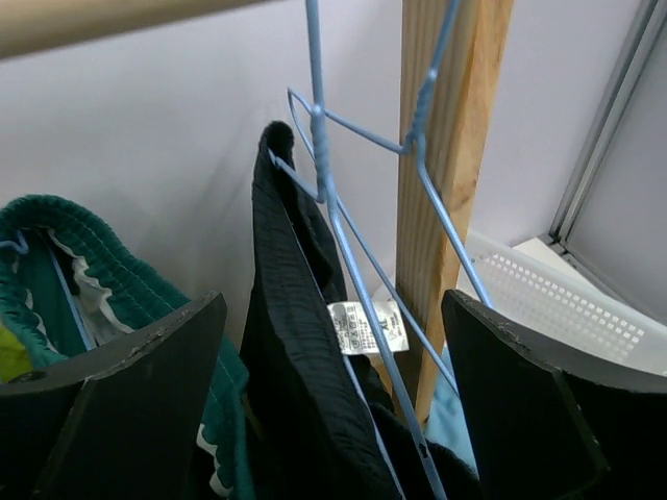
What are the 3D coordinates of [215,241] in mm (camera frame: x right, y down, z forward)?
(-140, -5, 485)

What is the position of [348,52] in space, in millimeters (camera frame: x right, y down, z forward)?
(16, -189, 401)

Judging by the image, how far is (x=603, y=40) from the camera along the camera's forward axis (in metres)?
0.529

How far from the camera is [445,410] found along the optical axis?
15.32 inches

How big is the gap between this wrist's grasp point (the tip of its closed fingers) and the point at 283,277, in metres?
0.068

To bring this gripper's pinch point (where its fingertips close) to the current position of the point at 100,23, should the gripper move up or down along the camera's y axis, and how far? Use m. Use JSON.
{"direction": "up", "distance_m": 0.074}

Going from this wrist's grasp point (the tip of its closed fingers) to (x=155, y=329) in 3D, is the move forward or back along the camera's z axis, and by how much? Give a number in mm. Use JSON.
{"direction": "back", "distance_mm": 44}

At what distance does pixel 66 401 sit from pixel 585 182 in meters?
0.797

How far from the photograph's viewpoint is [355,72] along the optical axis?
41.8 cm

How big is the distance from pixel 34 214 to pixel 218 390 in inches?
6.84

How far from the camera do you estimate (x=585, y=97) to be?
23.06 inches

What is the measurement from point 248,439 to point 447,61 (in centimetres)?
23.2

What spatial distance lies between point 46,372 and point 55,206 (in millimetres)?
255

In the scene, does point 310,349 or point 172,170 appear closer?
point 310,349

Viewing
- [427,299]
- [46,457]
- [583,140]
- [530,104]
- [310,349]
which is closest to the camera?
[46,457]

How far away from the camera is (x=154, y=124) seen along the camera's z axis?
0.368 meters

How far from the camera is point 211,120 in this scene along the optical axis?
0.388 m

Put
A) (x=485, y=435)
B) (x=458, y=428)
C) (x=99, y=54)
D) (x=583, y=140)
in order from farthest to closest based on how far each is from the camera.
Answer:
(x=583, y=140) > (x=458, y=428) > (x=99, y=54) > (x=485, y=435)

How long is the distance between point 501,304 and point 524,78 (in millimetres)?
351

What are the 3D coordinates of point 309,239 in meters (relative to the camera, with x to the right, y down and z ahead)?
(-0.016, -0.004, 0.264)

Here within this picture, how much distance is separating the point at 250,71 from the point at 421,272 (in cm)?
25.6

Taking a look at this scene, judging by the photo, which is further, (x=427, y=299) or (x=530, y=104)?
(x=530, y=104)

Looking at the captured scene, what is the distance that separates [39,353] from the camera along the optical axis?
17.9cm

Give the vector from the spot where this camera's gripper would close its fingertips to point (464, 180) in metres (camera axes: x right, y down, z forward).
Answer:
(0.059, -0.046, 0.029)

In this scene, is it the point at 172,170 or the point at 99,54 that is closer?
the point at 99,54

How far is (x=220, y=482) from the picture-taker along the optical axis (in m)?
0.249

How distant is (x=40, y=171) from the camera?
352 mm
